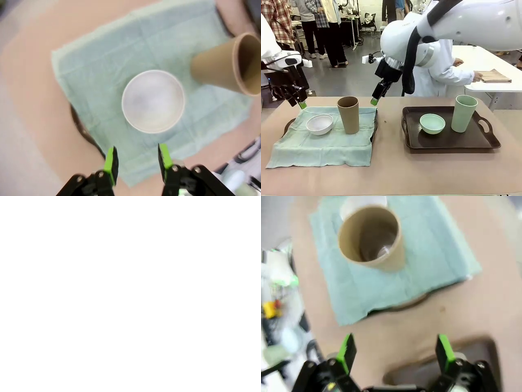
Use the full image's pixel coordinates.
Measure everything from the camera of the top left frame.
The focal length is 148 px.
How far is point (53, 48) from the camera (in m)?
0.27
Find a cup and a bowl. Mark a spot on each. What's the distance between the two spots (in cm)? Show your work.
Cup: pixel (228, 65), depth ≈ 16.4 cm
Bowl: pixel (153, 101), depth ≈ 29.5 cm
Offset across the image ≈ 9.8 cm
Depth offset = 29.5 − 16.4 = 13.1 cm
Total distance = √(offset across the image² + depth offset²) = √(9.8² + 13.1²) = 16.4 cm
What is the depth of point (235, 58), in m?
0.15
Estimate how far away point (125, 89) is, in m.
0.29
